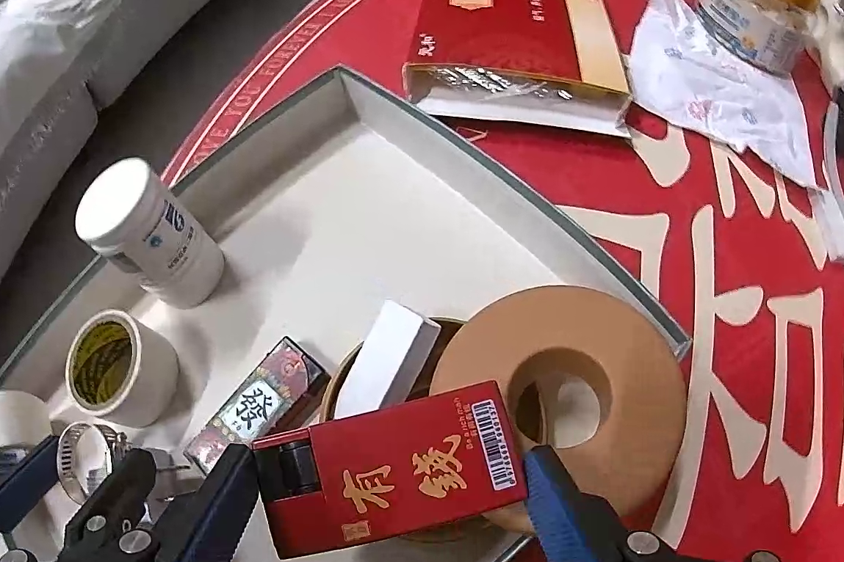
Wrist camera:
### Which one is less deep in the scene, the brown tape roll at x=562, y=388 or the shallow white tray at x=355, y=88?
the brown tape roll

### Is the red lighter box at x=393, y=469 or the white roll at x=9, y=423 the nearer one?
The closer one is the red lighter box.

### What would you say the width of the red lighter box at x=393, y=469 is, in centimeters?
Somewhere near 3.2 centimeters.

